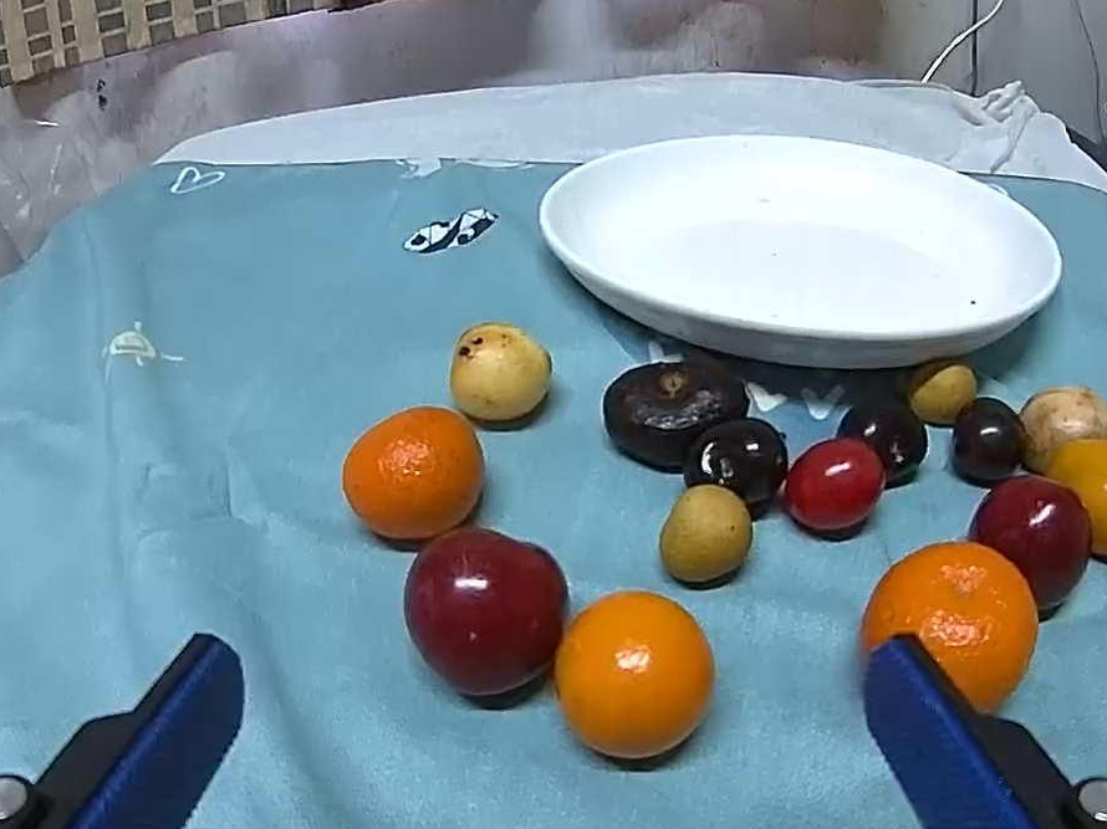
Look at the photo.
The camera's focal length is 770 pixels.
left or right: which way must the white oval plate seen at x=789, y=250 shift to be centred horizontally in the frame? Left.
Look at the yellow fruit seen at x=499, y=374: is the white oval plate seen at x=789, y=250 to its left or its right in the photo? Right.
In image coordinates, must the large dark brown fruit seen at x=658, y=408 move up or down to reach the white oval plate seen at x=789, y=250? Up.
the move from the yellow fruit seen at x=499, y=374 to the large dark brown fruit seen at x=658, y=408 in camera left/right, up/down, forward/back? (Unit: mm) 53 mm to the right, then 12 mm down, then 18 mm back.
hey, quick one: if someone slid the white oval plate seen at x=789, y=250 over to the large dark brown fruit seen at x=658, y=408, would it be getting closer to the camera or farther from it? Closer.
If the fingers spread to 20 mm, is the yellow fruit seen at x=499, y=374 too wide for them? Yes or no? Yes.
